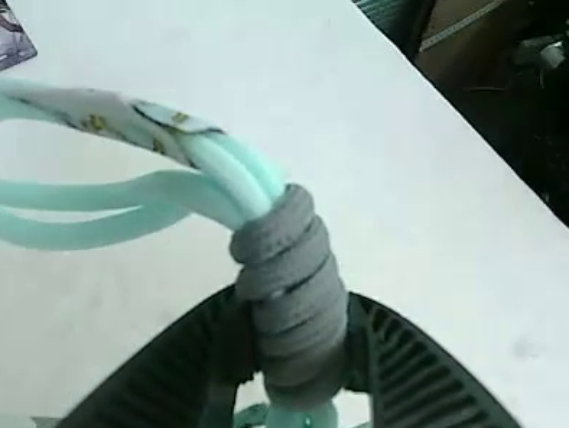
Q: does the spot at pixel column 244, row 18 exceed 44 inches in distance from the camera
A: No.
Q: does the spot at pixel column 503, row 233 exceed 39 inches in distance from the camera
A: No.
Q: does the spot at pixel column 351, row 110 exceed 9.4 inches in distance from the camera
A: Yes.
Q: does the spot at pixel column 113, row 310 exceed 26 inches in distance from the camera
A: No.
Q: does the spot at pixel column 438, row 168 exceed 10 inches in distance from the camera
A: Yes.
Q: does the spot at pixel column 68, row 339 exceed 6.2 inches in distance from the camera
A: Yes.
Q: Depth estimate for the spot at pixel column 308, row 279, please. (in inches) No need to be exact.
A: Around 5 inches.
